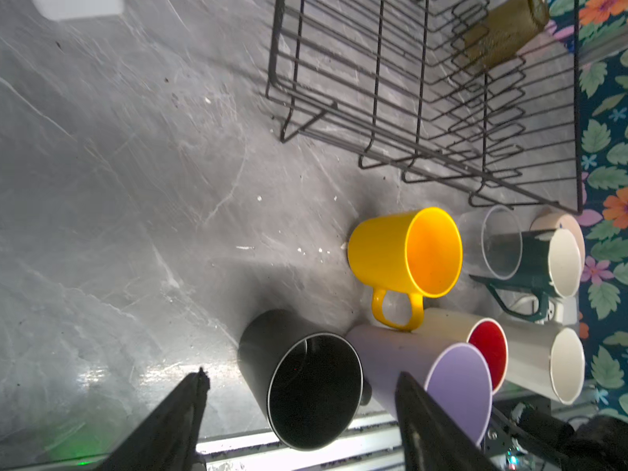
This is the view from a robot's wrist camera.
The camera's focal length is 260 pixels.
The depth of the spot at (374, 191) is 0.36 m.
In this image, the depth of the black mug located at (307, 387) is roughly 0.27 m.
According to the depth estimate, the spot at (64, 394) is 0.20 m from the camera.
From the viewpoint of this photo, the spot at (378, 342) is 0.28 m away.
